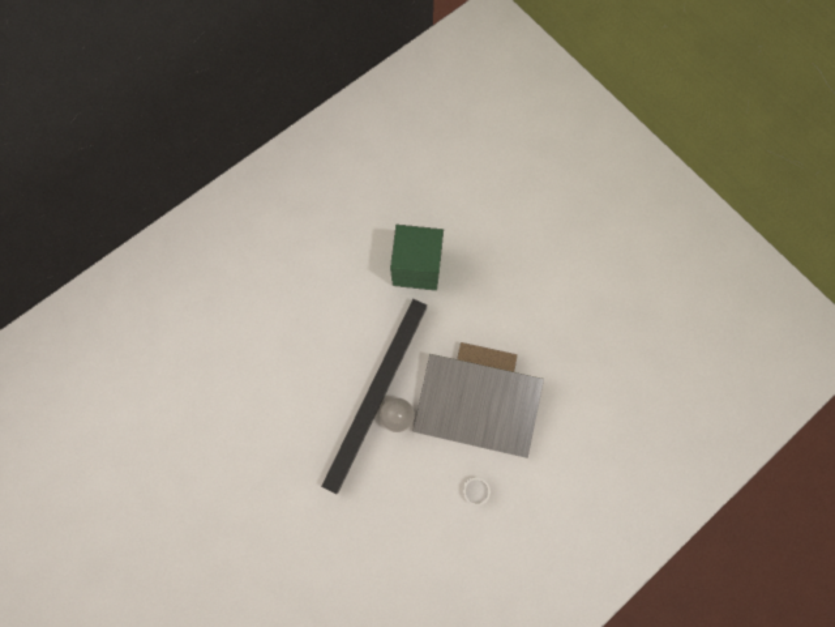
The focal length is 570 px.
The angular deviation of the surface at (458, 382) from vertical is 80 degrees.
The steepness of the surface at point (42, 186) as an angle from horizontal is 90 degrees.
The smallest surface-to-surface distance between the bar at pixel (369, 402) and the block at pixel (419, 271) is 1.8 cm.
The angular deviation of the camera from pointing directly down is 15 degrees.
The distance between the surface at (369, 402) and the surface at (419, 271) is 16.4 cm.
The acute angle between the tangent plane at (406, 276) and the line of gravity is 1 degree.
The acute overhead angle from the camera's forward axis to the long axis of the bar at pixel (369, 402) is 25 degrees.
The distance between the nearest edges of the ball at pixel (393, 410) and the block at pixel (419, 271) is 14.0 cm.
